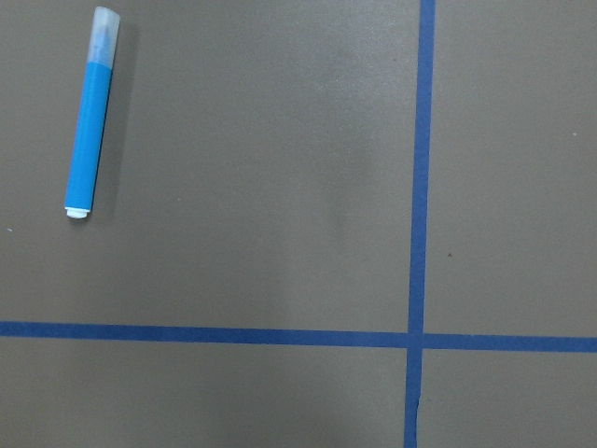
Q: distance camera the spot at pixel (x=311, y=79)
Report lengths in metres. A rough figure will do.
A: About 0.28 m.
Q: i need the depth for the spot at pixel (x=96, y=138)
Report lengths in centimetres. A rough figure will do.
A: About 27 cm.
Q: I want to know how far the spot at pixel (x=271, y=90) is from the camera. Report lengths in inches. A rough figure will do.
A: About 11 in.
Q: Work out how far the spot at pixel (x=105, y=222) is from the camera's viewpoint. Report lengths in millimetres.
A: About 282 mm.
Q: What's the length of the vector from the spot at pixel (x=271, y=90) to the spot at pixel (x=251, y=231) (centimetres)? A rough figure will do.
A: About 9 cm.
